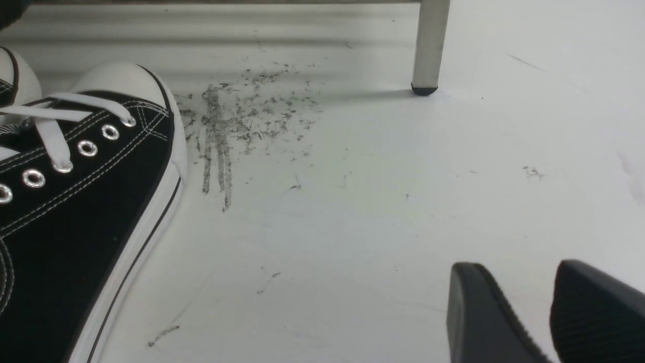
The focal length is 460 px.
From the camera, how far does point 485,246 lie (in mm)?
275

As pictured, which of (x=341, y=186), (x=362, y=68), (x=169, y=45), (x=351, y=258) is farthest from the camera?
(x=169, y=45)

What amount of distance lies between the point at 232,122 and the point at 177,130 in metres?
0.06

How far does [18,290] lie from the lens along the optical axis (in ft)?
0.66

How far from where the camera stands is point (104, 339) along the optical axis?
24.3cm

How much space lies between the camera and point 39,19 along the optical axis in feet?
1.76

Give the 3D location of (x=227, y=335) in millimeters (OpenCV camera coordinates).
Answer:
(-50, 81, 246)

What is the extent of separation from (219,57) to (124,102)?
0.549 feet

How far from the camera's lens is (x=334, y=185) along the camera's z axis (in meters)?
0.32

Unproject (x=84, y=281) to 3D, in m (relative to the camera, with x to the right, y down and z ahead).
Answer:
(-0.117, 0.049, 0.232)

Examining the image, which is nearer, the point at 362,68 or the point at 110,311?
the point at 110,311

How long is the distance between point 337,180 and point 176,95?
177 mm

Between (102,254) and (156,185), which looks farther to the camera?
(156,185)

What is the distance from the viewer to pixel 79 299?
22.7cm

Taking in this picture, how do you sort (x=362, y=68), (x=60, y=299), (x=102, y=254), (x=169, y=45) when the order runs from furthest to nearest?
(x=169, y=45)
(x=362, y=68)
(x=102, y=254)
(x=60, y=299)

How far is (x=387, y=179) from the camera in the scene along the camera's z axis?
321 millimetres

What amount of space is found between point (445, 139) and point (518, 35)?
0.18 metres

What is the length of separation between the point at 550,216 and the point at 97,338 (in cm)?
26.7

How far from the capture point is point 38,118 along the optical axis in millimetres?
260

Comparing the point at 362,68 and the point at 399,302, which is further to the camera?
the point at 362,68

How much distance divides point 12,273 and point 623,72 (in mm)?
454

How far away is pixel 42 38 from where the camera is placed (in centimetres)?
50.0

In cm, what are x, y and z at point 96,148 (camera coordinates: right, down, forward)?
(-12.8, -1.9, 26.8)
